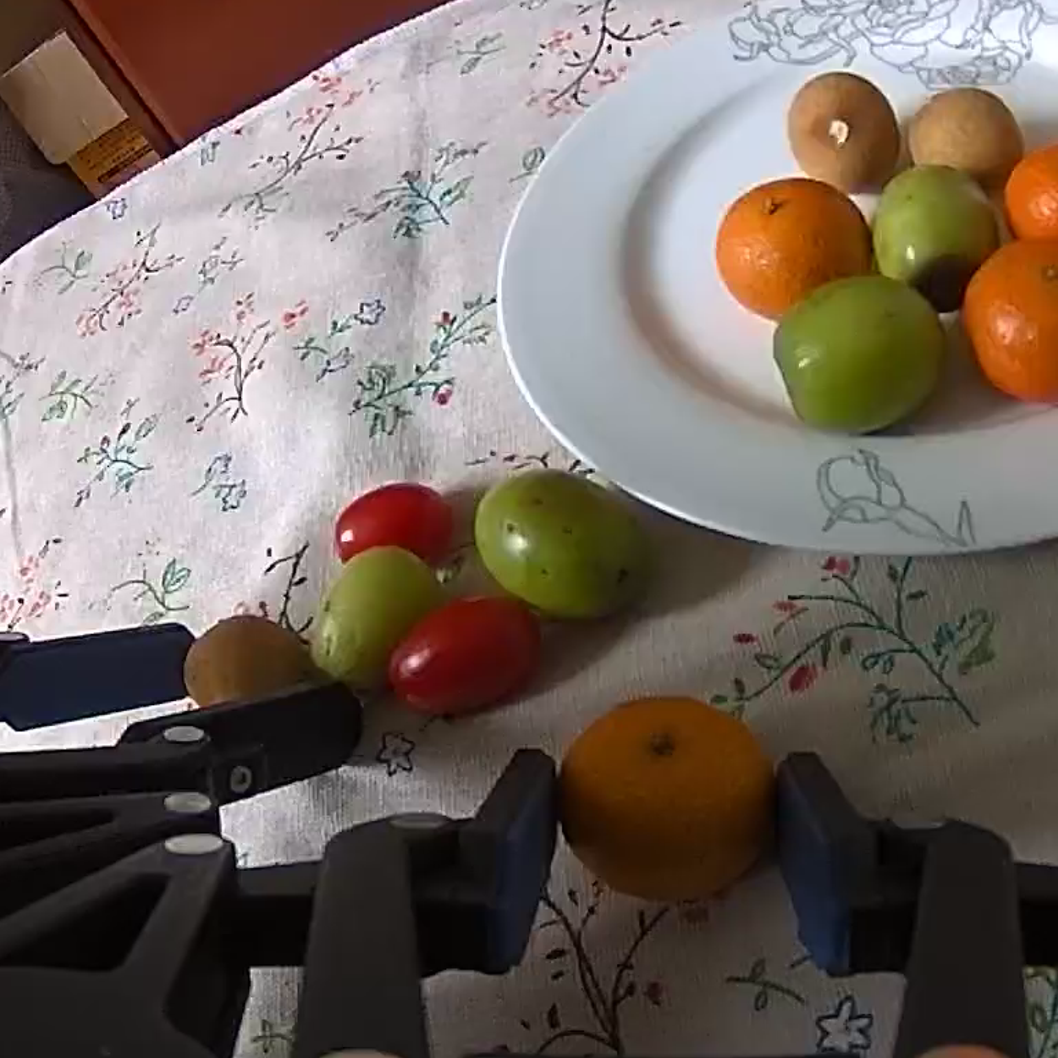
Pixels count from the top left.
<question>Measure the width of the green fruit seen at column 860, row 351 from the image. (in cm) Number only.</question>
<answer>3.1</answer>
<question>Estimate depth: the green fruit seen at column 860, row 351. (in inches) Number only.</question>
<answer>7.1</answer>
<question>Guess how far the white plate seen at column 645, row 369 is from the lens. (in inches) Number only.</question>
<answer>8.7</answer>
